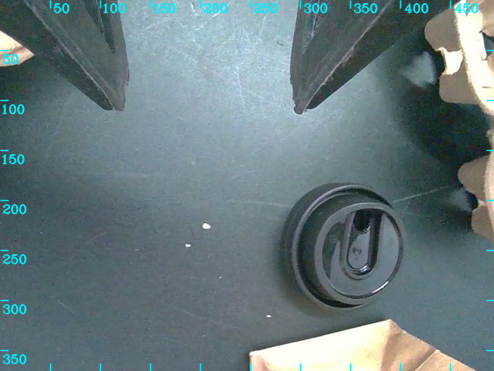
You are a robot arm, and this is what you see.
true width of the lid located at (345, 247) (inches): 3.1
